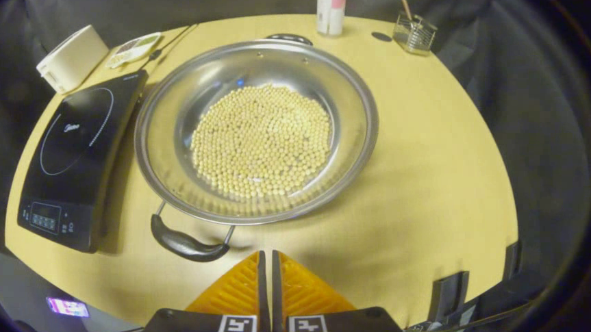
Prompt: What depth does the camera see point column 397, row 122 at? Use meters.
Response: 0.316 m

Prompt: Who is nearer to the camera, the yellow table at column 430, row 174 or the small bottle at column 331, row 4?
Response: the yellow table

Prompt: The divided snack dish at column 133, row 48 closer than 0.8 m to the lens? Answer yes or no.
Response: yes

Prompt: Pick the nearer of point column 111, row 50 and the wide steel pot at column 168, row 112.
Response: the wide steel pot at column 168, row 112

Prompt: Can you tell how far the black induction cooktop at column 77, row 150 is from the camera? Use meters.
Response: 0.214 m

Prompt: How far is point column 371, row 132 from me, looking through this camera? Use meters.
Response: 0.207 m

